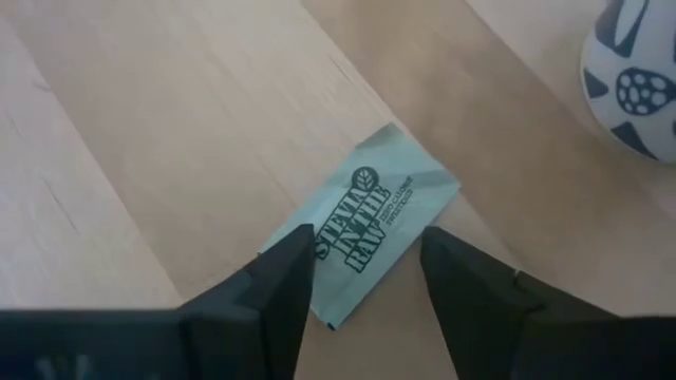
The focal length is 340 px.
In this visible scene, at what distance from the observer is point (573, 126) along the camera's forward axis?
11.7 centimetres

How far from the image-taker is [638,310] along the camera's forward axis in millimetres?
110

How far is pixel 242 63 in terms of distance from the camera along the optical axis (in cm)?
12.2

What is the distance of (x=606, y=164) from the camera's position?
0.379 feet

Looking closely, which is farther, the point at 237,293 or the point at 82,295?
the point at 82,295

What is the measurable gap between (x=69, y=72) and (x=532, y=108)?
16.5 cm

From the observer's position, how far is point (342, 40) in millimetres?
123

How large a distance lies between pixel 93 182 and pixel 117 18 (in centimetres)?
6.1

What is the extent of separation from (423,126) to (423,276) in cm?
5.1

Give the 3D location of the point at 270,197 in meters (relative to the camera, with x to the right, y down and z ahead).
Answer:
(-0.022, 0.003, 0.116)

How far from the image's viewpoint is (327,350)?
0.109 m

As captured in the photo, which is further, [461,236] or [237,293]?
[461,236]

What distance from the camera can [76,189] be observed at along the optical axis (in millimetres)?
116

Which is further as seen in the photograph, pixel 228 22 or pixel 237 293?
pixel 228 22

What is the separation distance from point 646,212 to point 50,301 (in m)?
0.199

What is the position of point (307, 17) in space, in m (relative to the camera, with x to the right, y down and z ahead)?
(-0.010, -0.063, 0.125)

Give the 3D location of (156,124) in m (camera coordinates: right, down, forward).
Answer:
(-0.063, -0.023, 0.119)

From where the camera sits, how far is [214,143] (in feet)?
0.388

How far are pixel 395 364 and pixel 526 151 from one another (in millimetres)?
84

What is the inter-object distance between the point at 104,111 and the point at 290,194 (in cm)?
7.3

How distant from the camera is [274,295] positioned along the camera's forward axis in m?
0.062
